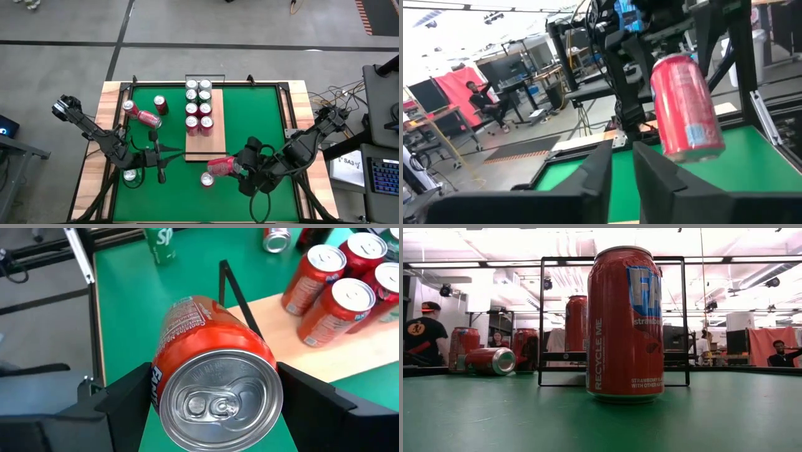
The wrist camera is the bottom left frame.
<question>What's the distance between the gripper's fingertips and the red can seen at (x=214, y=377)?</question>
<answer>0.023 metres</answer>
